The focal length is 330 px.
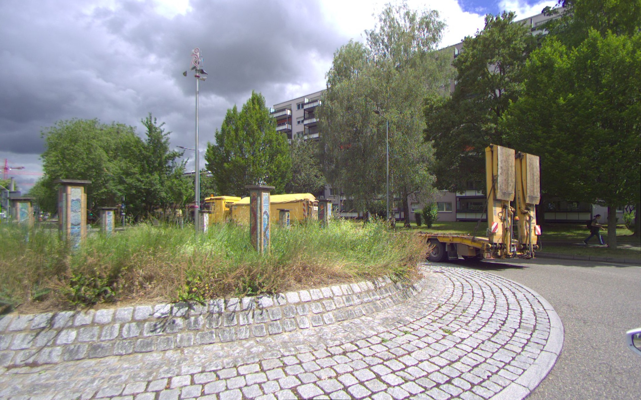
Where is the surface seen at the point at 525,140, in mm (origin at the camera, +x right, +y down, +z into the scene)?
(10173, -3002, 16522)

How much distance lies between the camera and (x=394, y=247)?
5.95 meters

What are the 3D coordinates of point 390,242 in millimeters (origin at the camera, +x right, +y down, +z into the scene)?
(1361, 783, 6664)

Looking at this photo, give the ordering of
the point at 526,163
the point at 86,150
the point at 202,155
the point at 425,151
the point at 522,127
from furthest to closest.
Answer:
the point at 86,150
the point at 425,151
the point at 202,155
the point at 522,127
the point at 526,163

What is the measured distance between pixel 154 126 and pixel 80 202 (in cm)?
4368

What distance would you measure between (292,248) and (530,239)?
29.0 feet

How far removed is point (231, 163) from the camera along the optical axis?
75.5 ft

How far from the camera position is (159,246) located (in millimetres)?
3943

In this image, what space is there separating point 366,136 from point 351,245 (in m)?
22.1

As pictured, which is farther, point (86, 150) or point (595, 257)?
point (86, 150)

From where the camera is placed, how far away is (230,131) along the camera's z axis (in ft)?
74.3

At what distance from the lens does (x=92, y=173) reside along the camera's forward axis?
57.4 meters

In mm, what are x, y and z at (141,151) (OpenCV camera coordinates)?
(-24030, -6528, 43477)

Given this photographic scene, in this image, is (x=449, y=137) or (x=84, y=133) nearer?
(x=449, y=137)

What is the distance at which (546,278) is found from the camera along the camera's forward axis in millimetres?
7735

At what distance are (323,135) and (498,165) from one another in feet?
72.0

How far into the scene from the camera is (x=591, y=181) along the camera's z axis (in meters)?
12.5

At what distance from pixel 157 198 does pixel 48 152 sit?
3458cm

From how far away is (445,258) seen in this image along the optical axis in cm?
1099

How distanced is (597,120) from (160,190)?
42.9 m

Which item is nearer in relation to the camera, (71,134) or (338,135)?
(338,135)

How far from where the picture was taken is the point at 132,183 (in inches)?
1610

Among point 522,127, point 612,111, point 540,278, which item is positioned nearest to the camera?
point 540,278
